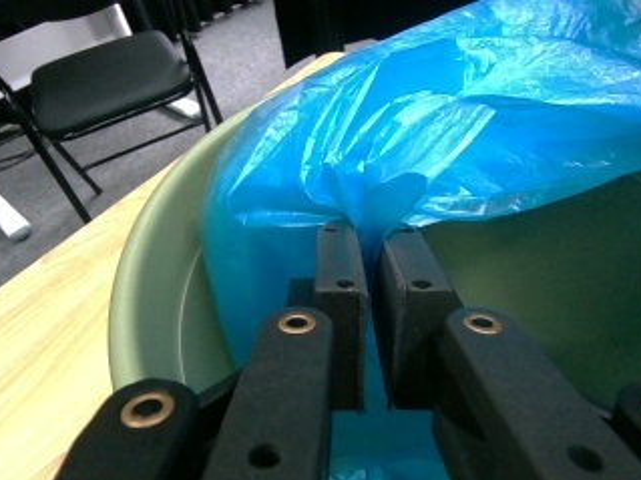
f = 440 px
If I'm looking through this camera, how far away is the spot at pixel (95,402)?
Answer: I'd estimate 12.8in.
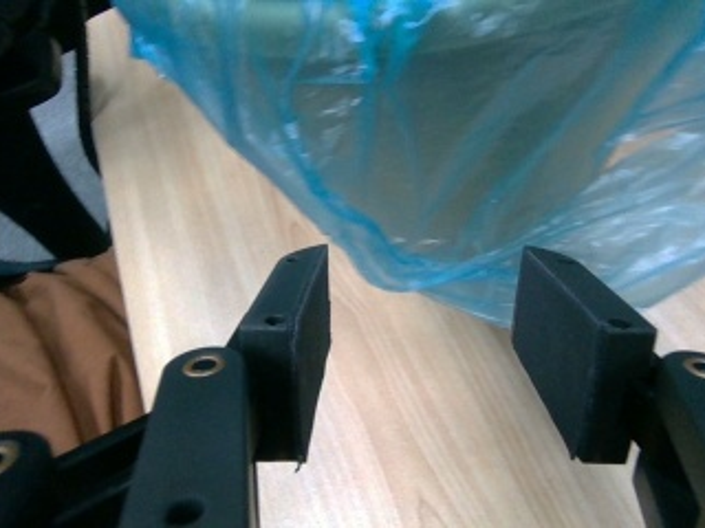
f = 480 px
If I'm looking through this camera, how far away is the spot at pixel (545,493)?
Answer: I'd estimate 8.6in.
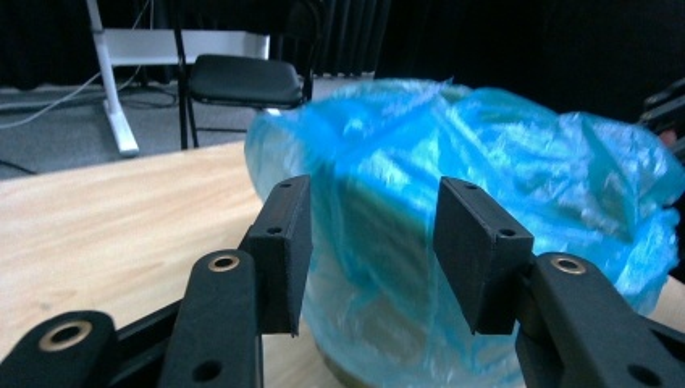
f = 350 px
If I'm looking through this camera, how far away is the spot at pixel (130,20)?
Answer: I'd estimate 65.3in.
